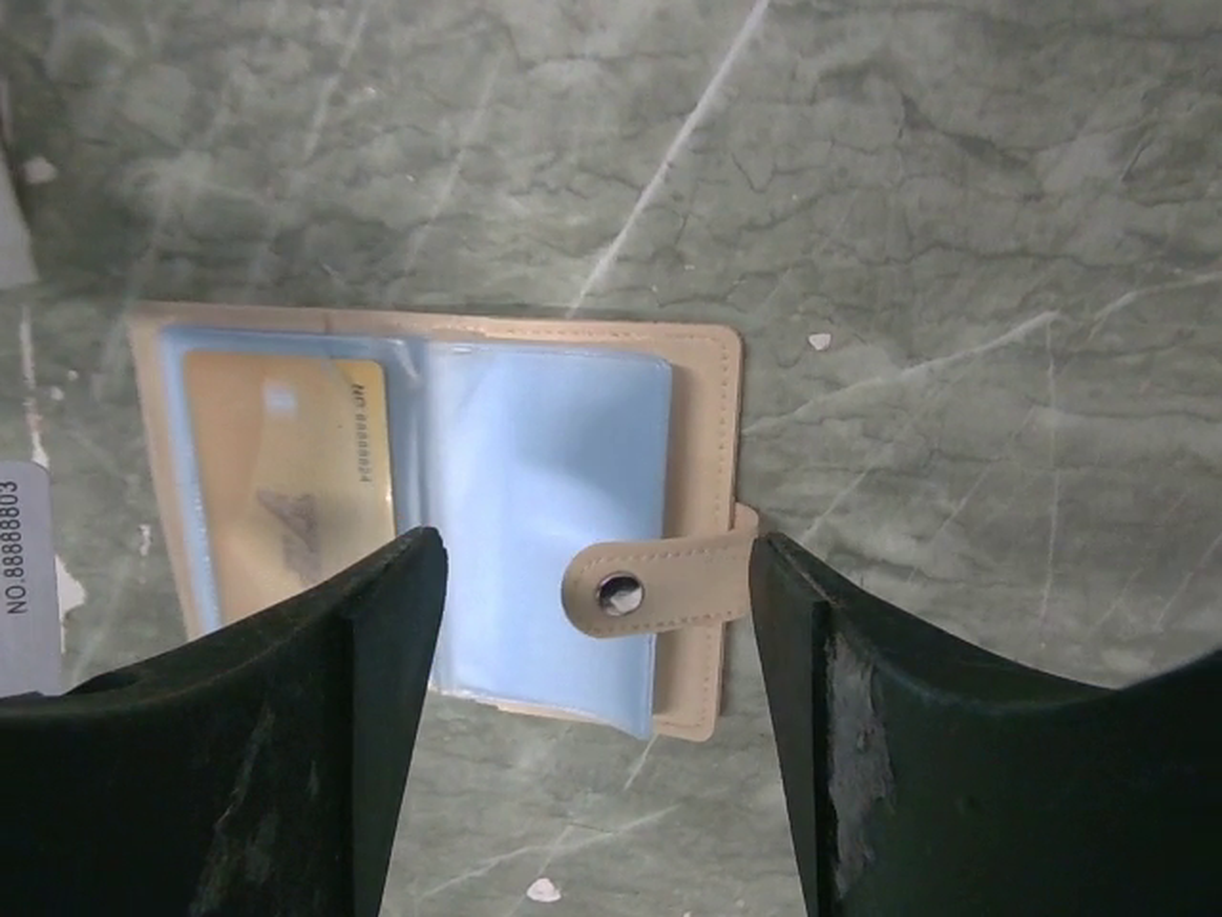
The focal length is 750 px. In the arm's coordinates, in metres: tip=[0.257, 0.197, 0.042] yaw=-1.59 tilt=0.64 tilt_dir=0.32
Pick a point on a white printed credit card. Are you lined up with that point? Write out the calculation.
White printed credit card: pixel (31, 663)
Going straight down, the gripper lands at: (642, 490)
Gap right in the picture ~ -0.091 m
Gap up in the picture ~ -0.014 m
Picture right, in the arm's axes = (cos(yaw), sin(yaw)) = (cos(-1.59), sin(-1.59)) = (-0.019, -1.000)
Picture up, in the arm's axes = (-sin(yaw), cos(yaw)) = (1.000, -0.019)
Move = gap right * picture right + gap up * picture up = -0.091 * (-0.019, -1.000) + (-0.014) * (1.000, -0.019) = (-0.012, 0.091) m
Goal = tip + move = (0.257, 0.197) + (-0.012, 0.091) = (0.245, 0.288) m
Distance to move = sqrt((-0.012)**2 + 0.091**2) = 0.092 m
Lined up (within 0.02 m)? 0.092 >= 0.02, so no
